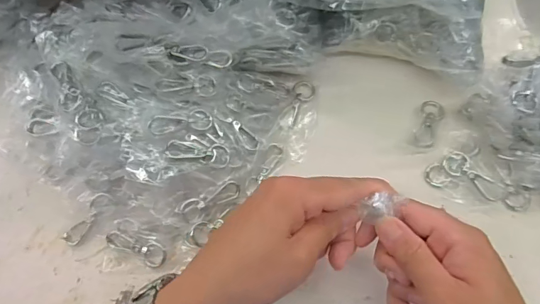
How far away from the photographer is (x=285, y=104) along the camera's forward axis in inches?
16.46

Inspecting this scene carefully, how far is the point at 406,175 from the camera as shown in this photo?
0.394 metres

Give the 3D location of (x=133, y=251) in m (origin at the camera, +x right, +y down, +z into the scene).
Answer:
(-0.122, 0.088, 0.362)

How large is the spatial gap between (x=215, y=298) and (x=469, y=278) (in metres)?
0.158

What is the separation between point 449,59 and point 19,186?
425 millimetres

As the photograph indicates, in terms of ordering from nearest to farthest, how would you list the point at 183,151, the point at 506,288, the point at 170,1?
the point at 506,288, the point at 183,151, the point at 170,1

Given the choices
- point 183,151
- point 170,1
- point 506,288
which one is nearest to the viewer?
point 506,288

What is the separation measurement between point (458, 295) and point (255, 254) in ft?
0.412

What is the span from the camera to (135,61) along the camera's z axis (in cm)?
37.8

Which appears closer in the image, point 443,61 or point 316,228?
point 316,228

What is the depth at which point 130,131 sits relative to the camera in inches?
13.83

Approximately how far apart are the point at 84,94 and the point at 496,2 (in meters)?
0.444

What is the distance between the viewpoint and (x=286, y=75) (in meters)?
0.433

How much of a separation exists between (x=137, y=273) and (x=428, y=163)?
0.286 meters

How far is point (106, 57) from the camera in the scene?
0.378 metres

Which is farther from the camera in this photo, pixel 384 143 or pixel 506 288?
pixel 384 143

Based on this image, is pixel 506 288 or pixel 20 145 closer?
pixel 506 288

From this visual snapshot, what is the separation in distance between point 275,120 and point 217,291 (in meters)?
0.196

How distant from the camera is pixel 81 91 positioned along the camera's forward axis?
1.185 feet

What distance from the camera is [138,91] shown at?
0.371 m

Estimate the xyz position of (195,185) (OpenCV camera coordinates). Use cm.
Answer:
(-6.6, 2.9, 36.4)

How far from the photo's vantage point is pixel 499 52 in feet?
1.441

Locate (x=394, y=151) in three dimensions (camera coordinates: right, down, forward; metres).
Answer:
(0.120, 0.000, 0.400)
